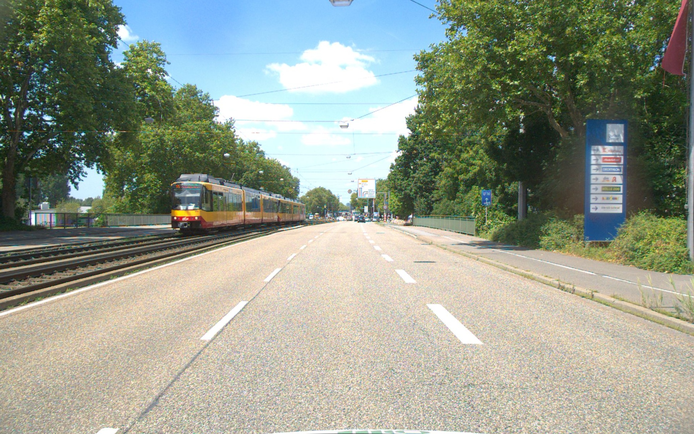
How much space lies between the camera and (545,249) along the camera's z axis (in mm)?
23396

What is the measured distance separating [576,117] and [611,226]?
19.6 ft

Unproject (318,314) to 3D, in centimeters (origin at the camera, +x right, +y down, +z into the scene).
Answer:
(-51, 145, 880)

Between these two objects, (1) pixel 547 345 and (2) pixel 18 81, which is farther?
(2) pixel 18 81

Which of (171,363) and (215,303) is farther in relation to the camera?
(215,303)

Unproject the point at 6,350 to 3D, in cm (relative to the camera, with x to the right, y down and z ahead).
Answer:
(-367, 138, 618)

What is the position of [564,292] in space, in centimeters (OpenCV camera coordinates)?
(428, 152, 1180)

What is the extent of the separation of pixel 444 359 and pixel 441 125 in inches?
698

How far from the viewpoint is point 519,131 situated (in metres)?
31.8

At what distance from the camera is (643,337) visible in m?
7.52

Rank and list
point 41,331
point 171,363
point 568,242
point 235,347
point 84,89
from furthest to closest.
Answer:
point 84,89, point 568,242, point 41,331, point 235,347, point 171,363

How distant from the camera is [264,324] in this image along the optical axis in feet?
26.3

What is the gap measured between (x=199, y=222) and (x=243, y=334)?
32642mm

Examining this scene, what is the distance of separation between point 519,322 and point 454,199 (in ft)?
198

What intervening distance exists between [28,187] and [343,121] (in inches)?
925

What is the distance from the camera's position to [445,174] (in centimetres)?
6655

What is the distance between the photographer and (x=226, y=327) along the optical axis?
7.60m

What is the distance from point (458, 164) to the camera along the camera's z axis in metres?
66.3

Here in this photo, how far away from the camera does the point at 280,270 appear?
49.7 feet

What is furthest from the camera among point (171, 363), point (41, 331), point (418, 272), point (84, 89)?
point (84, 89)

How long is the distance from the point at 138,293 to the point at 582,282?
9080 millimetres

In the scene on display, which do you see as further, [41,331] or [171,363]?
[41,331]

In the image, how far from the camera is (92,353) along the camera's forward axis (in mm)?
6119
